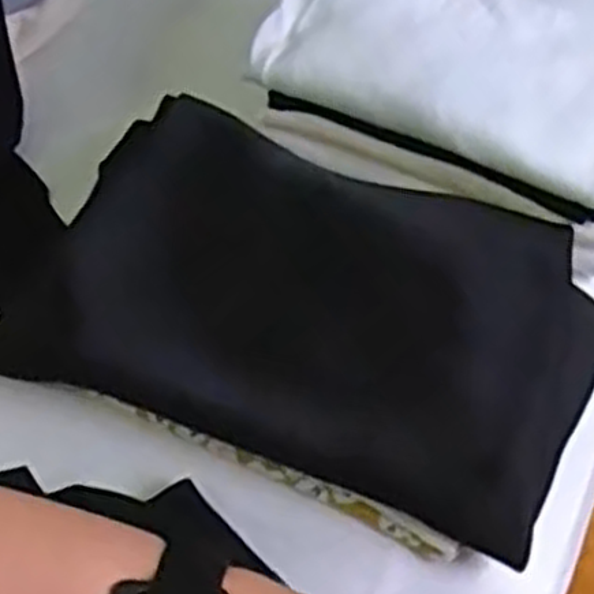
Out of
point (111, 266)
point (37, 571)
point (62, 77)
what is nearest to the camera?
point (37, 571)

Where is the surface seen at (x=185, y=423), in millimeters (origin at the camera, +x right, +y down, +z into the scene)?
(-63, 71, 561)

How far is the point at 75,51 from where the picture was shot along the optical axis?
78.7cm

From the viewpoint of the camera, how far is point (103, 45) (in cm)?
79.7

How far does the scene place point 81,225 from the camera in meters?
0.613

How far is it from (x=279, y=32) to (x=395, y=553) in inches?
12.88

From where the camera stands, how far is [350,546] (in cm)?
52.2

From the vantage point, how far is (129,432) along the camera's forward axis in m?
0.561

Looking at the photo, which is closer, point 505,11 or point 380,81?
point 380,81

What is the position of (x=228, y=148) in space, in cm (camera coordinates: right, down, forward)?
(-4.3, -9.5, 62.6)

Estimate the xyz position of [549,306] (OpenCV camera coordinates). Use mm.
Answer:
(144, 5, 554)

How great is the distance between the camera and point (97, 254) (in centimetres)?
60.4

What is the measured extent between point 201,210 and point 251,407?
13.2 centimetres

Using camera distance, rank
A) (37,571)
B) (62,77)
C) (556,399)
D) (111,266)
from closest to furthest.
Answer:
(37,571) → (556,399) → (111,266) → (62,77)

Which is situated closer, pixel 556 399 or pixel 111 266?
pixel 556 399

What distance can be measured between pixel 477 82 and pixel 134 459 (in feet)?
0.982

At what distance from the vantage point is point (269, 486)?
1.778 ft

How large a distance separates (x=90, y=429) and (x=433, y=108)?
0.888ft

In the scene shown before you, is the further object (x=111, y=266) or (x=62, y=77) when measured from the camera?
(x=62, y=77)

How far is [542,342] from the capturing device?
0.544 meters

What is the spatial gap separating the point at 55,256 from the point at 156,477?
0.496 feet

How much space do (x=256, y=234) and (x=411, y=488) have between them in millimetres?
180

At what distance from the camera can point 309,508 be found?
53.4 cm
